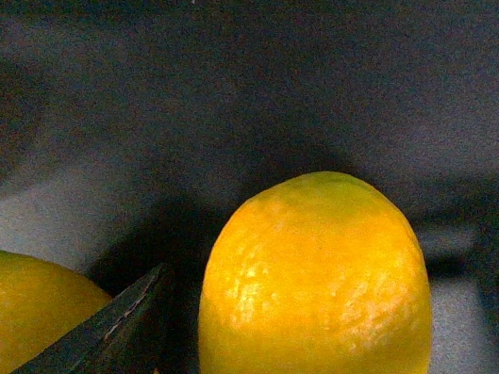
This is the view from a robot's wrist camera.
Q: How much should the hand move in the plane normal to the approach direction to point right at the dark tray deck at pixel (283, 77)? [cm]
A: Left by 1.4 centimetres; up by 4.2 centimetres
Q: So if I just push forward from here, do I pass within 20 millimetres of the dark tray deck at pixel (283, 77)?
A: No
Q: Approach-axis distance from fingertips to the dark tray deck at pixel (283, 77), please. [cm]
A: 4.6 centimetres
